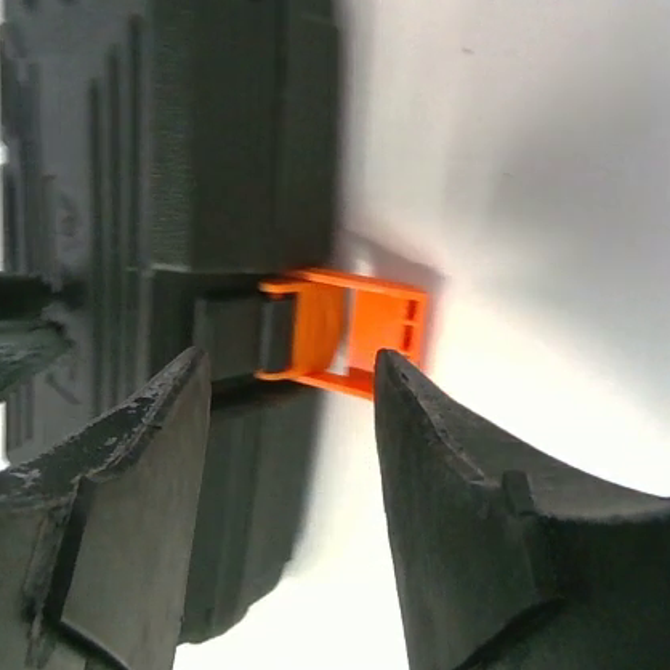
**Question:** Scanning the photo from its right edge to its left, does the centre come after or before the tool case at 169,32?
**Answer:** Before

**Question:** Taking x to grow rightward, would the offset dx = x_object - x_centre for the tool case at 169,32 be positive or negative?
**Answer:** Negative

